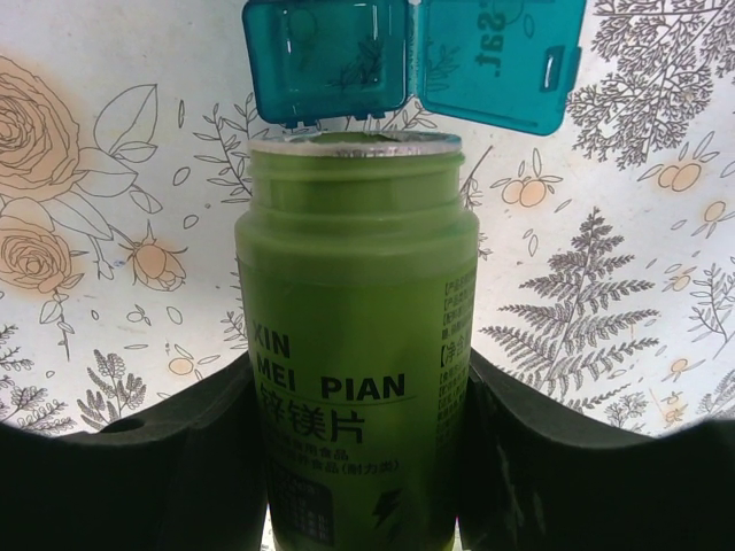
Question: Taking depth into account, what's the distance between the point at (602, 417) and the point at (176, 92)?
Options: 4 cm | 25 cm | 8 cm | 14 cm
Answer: 25 cm

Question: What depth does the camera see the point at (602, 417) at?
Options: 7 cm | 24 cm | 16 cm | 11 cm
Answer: 24 cm

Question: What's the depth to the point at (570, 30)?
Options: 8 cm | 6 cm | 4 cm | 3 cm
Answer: 8 cm

